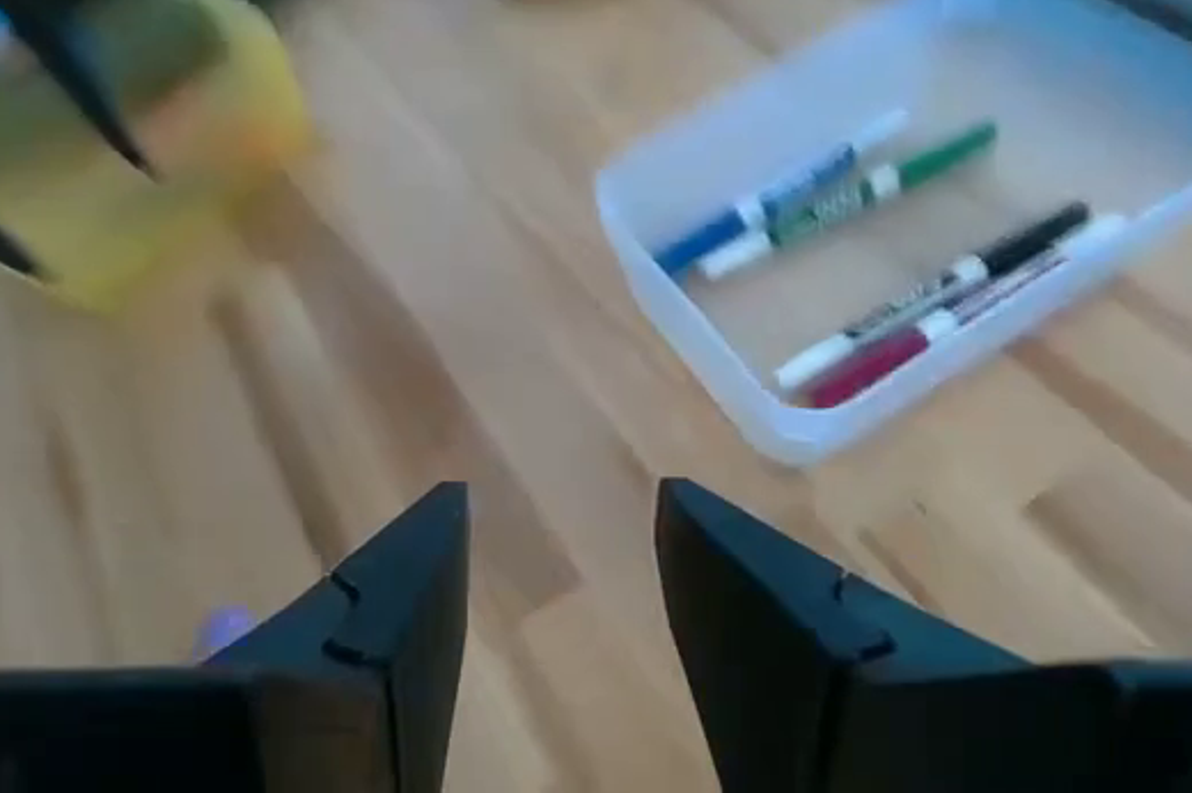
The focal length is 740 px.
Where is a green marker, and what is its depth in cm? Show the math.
Position in the image: (895, 177)
Edge pixels: (703, 273), (996, 127)
Size in the image = √((996 − 703)² + (273 − 127)²) = 327 px
Real size ≈ 13.5 cm
Distance from the camera = focal length × real size / size in the image = 740 × 13.5 / 327 = 30.6 cm
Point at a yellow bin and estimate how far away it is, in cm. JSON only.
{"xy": [189, 46], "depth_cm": 46.1}
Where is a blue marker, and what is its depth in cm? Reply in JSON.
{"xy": [789, 195], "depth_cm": 31.8}
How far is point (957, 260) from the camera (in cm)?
29.5
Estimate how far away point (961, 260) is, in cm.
29.3
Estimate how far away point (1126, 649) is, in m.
0.22
